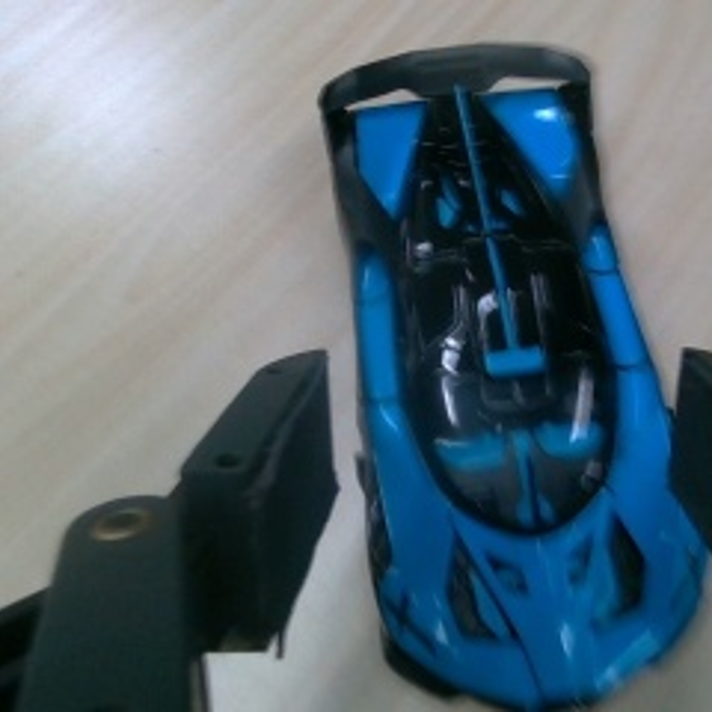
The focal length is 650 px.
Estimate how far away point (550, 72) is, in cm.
16.4
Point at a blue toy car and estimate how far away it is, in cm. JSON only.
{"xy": [538, 553], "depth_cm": 12.5}
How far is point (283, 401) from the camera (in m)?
0.08
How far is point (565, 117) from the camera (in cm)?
15.8
